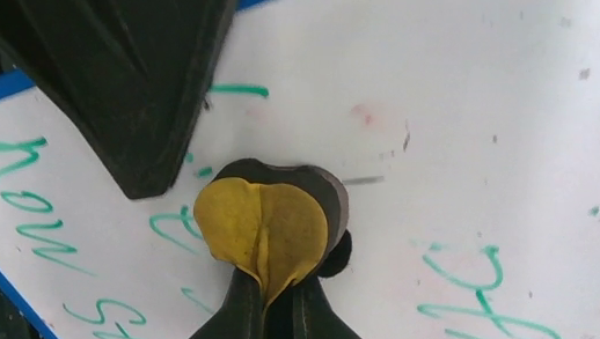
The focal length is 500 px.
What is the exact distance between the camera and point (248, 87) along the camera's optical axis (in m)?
0.122

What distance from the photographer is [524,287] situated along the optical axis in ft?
0.453

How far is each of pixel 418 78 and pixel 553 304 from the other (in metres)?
0.077

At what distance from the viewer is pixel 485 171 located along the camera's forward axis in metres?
0.123

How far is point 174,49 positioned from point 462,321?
0.364ft

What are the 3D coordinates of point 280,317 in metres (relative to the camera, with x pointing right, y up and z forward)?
(-0.004, -0.034, 0.113)

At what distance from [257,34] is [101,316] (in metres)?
0.129

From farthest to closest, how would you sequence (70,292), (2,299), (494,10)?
1. (2,299)
2. (70,292)
3. (494,10)

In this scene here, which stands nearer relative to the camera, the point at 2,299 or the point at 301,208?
the point at 301,208

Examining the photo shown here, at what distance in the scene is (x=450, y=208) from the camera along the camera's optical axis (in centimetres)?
13.0

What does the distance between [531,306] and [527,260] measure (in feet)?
0.055

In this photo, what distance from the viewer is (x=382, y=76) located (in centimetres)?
11.5

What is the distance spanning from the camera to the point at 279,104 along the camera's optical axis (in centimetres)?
12.3

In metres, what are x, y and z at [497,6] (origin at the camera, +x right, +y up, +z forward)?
(0.039, 0.032, 0.104)

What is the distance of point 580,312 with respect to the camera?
13.9 centimetres

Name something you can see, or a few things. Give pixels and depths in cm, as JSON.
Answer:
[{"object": "board", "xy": [490, 93], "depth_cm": 11.3}]

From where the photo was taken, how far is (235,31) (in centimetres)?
11.6

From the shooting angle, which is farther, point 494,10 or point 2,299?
point 2,299
